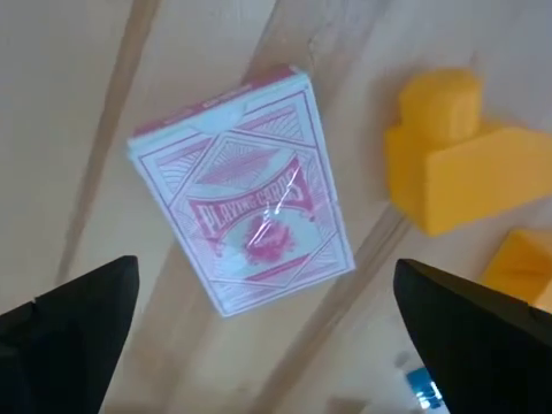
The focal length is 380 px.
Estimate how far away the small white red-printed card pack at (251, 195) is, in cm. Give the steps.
Physical size ~ 6.2 cm
Endpoints: (173, 230), (328, 162)
Size in pixels = sqrt((328 - 173)**2 + (230 - 162)**2) = 169 px
Depth = focal length * physical size / size in pixels = 380 * 6.2 / 169 = 13.9 cm
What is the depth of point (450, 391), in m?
0.084
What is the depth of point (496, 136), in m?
0.130
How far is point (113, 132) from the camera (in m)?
0.138
